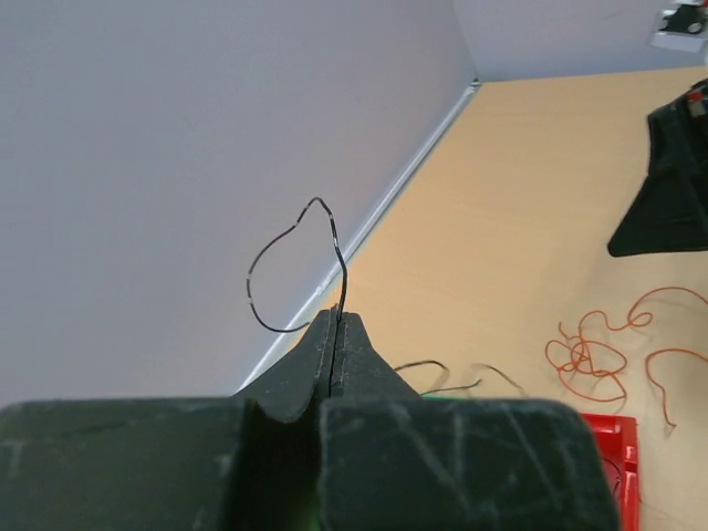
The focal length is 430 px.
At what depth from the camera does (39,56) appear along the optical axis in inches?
16.48

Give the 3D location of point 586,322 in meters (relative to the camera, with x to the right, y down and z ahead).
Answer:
(0.254, 0.056, 0.475)

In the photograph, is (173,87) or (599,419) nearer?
(599,419)

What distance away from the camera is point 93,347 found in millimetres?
521

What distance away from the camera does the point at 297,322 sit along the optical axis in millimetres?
713

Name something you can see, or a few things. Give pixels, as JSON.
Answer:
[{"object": "thin black cable", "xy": [344, 271]}]

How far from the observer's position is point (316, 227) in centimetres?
71.1

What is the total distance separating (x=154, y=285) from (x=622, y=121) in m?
0.695

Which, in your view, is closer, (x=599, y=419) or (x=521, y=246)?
(x=599, y=419)

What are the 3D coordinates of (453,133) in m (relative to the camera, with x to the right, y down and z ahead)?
(0.180, -0.261, 0.812)

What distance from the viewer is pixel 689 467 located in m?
0.360

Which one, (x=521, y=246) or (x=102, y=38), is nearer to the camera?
(x=102, y=38)

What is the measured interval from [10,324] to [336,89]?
0.526 meters

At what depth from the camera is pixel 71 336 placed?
1.642 feet

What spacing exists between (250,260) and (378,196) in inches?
10.80

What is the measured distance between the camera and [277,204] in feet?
2.127

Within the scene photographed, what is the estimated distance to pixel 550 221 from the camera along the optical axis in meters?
0.582

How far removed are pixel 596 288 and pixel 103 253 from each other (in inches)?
22.58
